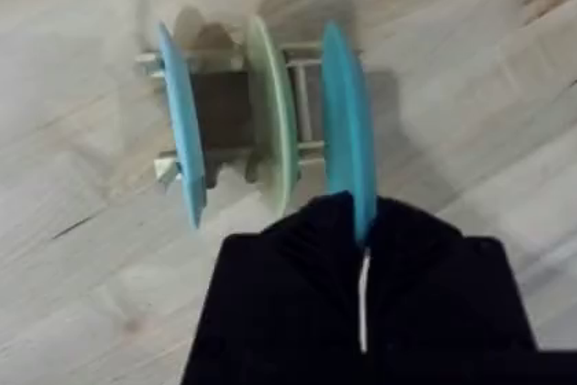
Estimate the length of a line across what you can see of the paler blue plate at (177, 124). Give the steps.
True size ≈ 9.5 cm
Opposite edges: (171, 37), (199, 221)
Size in the image = √((199 − 171)² + (221 − 37)²) = 186 px
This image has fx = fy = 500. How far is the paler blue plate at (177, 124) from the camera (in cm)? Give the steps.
Depth = focal length × true size / size in the image = 500 × 9.5 / 186 = 25.5 cm
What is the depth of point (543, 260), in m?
0.428
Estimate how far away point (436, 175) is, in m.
0.391
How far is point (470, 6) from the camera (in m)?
0.366
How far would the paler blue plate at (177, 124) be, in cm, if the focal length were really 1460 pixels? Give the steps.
Depth = focal length × true size / size in the image = 1460 × 9.5 / 186 = 74.6 cm
